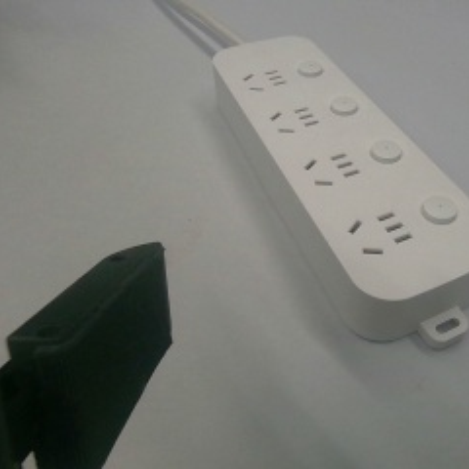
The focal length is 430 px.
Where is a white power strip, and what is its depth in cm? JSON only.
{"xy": [399, 241], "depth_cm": 16.6}
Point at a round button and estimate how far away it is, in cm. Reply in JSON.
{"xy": [440, 212], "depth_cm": 17.4}
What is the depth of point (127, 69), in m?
0.31
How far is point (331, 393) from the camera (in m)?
0.16
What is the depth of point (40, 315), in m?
0.06
